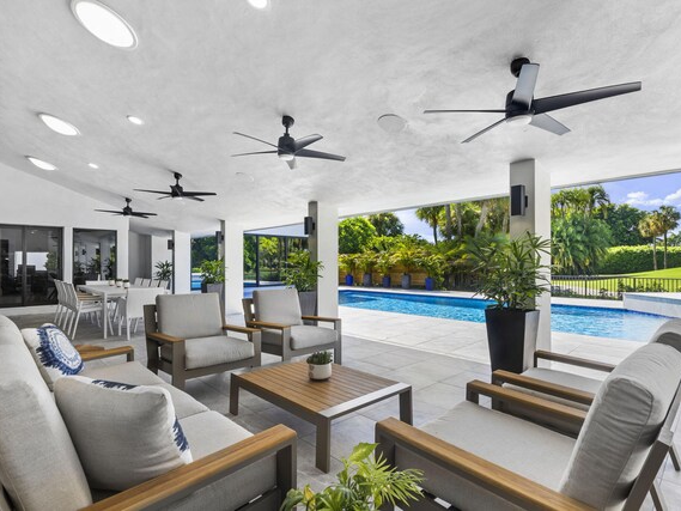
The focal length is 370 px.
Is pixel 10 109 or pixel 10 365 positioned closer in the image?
pixel 10 365

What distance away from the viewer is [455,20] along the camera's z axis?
2.45 meters

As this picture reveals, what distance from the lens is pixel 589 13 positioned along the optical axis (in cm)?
229

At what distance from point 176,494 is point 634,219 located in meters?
21.2

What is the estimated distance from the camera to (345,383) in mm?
2623

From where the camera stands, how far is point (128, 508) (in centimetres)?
102

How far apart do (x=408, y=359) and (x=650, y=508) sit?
275 cm

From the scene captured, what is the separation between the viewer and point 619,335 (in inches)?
269

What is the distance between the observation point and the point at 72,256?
31.7 ft

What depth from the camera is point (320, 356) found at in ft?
8.90

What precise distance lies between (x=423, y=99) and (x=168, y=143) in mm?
3679

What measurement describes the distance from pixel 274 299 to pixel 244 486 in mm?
3027

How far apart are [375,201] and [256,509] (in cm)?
616

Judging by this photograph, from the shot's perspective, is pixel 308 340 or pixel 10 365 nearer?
pixel 10 365

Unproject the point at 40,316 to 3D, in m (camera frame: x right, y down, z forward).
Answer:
(-6.98, 1.42, 8.59)

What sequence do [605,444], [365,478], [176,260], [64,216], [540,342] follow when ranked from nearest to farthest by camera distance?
[365,478] < [605,444] < [540,342] < [64,216] < [176,260]

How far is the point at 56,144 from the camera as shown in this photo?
20.8 ft

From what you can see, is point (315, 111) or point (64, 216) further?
point (64, 216)

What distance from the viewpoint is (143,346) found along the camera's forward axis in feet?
17.4

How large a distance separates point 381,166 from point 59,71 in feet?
12.6

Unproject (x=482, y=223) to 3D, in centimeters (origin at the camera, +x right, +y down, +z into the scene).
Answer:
(627, -142, 1631)

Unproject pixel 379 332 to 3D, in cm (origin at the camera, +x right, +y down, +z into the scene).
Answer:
(67, 129, 623)

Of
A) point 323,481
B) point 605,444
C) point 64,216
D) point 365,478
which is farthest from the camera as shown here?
point 64,216
